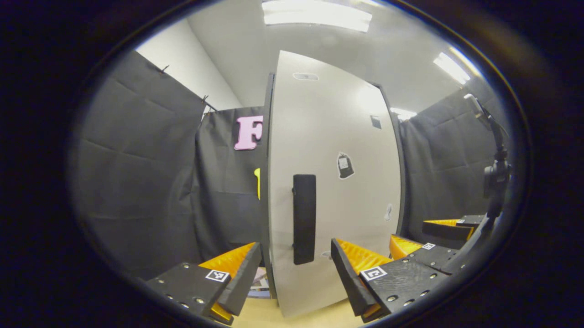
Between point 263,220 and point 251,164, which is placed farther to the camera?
point 251,164

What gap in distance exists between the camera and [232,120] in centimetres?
106.0

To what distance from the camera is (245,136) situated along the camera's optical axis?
101.8 cm

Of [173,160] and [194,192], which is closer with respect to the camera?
[173,160]

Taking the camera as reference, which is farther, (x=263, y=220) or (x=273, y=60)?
(x=273, y=60)

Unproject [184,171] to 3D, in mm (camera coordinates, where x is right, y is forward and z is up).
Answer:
(-730, 800, -37)

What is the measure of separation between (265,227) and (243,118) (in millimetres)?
1010

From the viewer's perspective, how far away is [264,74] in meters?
1.796

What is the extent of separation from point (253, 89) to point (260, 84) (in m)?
0.180

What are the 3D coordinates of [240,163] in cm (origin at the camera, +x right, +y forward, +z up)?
(-35.1, 95.3, 2.3)

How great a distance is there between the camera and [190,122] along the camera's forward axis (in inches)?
34.53

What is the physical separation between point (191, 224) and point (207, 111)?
3.770 ft

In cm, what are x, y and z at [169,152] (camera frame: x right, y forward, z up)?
(-77.4, 68.5, 9.7)

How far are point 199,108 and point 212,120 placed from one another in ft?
0.616

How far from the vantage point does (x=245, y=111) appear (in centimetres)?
108.7

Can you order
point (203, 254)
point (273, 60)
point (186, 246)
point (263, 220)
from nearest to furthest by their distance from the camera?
point (263, 220), point (186, 246), point (203, 254), point (273, 60)

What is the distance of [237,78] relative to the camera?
182.2 cm

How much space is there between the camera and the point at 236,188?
88.5 cm

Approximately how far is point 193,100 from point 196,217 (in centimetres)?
103.2

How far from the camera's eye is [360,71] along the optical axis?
1.526 meters

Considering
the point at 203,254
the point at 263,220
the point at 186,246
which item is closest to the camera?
the point at 263,220

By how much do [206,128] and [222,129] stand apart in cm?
14.9

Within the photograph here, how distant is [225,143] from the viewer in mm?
994
